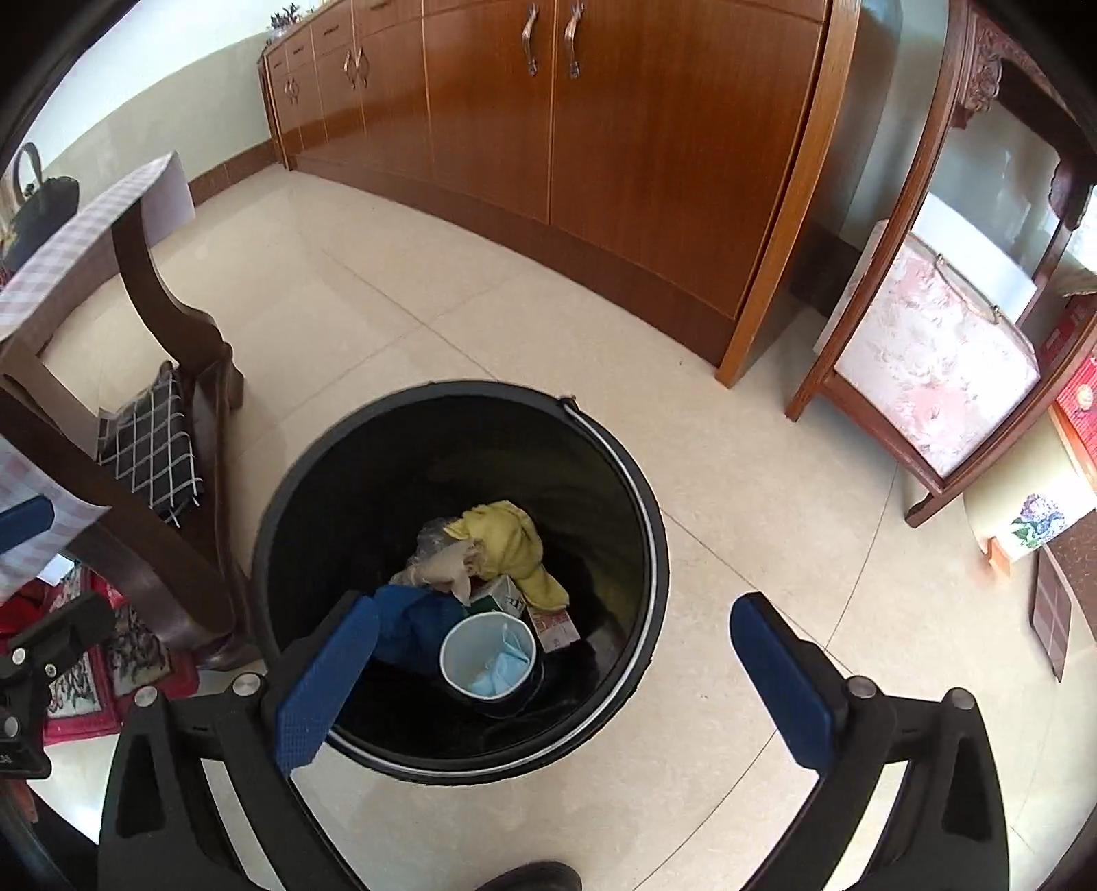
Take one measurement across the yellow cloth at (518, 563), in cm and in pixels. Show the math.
True size ≈ 12.1 cm
Edges: (474, 508), (557, 610)
Size in the image = √((557 − 474)² + (610 − 508)²) = 132 px
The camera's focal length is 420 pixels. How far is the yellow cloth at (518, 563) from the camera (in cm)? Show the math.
Depth = focal length × true size / size in the image = 420 × 12.1 / 132 = 38.5 cm
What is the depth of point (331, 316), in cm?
69.3
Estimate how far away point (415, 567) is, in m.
0.346
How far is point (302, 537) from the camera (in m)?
0.241
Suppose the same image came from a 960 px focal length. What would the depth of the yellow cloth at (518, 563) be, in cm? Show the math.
Depth = focal length × true size / size in the image = 960 × 12.1 / 132 = 88.0 cm
